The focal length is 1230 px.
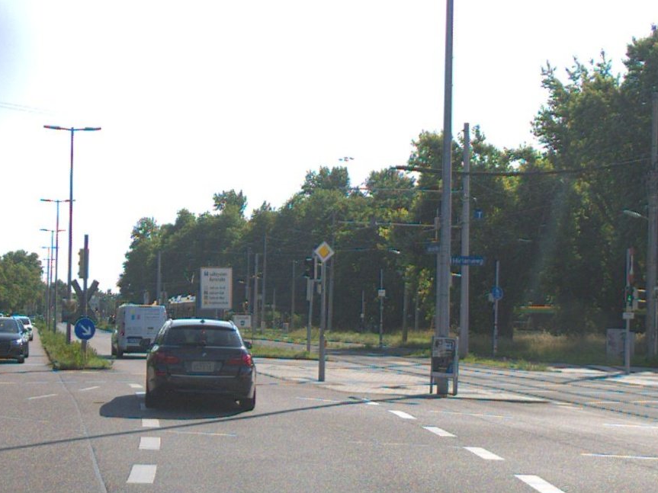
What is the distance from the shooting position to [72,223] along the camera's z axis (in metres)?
49.0

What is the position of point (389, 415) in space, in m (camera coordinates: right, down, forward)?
(1.03, 2.75, 21.10)

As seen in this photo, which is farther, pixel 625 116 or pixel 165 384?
pixel 625 116

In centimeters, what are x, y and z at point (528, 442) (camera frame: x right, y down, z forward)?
(275, 260, 1738)

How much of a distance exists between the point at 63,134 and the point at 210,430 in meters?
33.7

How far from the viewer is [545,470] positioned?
13851 millimetres

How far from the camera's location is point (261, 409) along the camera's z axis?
21.6 m

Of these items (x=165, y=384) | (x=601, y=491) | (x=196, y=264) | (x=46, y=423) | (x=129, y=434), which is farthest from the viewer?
(x=196, y=264)

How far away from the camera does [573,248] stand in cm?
7697

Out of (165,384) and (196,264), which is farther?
(196,264)

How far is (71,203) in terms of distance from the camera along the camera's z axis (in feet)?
161

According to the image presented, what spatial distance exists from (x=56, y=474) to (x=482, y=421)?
10.5 metres

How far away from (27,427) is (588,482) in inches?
313

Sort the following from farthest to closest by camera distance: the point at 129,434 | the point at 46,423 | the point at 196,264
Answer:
the point at 196,264, the point at 46,423, the point at 129,434

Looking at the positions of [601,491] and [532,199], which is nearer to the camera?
[601,491]

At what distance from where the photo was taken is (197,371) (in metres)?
19.4

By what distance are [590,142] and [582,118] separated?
4.91 feet

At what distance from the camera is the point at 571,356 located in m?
56.9

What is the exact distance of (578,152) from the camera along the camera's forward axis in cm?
7709

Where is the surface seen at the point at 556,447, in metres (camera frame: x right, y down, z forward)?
(3.05, 2.59, 16.91)

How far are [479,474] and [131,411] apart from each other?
8468 millimetres

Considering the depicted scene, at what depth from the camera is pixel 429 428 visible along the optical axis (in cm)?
1899

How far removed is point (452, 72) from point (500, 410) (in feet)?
26.4
